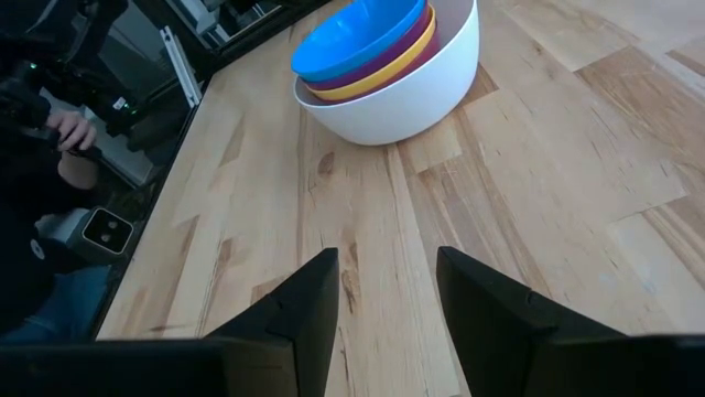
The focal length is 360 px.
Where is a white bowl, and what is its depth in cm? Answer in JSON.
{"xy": [390, 115], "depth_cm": 24.4}
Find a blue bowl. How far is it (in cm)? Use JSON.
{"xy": [370, 23], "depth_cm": 31.8}
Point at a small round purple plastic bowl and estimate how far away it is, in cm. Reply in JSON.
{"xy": [414, 32], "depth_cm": 23.7}
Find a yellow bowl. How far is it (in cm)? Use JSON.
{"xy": [338, 94], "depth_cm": 25.9}
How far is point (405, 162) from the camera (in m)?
0.27
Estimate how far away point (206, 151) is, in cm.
47.4
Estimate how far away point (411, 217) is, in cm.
23.8
